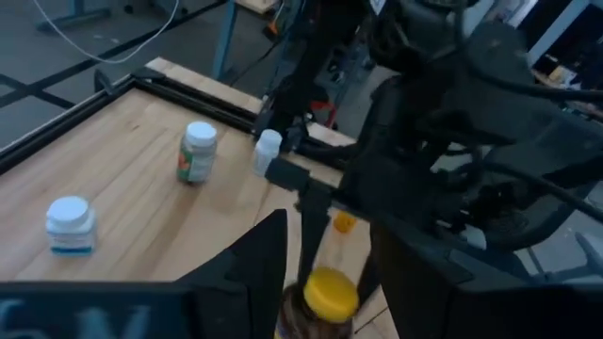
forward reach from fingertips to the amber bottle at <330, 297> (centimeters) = 10
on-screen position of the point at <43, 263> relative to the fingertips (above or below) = below
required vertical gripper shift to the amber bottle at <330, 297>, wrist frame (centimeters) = 13 down
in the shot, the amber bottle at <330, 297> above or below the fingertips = below
